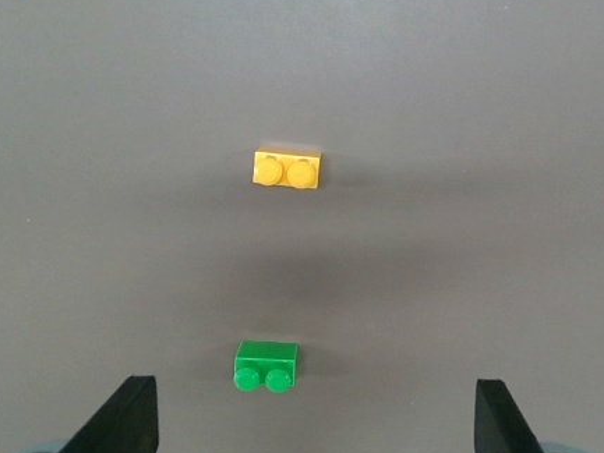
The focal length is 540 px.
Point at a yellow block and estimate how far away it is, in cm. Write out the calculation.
Location: (275, 166)
Opposite edges: (255, 165), (319, 171)
Apparent size = sqrt((319 - 255)^2 + (171 - 165)^2) = 64 px
Physical size: about 6.1 cm
Depth = focal length * physical size / apparent size = 540 * 6.1 / 64 = 51.5 cm
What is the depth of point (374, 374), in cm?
60.9
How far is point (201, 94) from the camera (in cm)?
54.0
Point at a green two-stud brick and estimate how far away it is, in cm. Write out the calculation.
Location: (267, 363)
Opposite edges: (234, 365), (297, 368)
Apparent size = sqrt((297 - 234)^2 + (368 - 365)^2) = 63 px
Physical size: about 6.5 cm
Depth = focal length * physical size / apparent size = 540 * 6.5 / 63 = 55.7 cm
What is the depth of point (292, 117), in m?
0.548
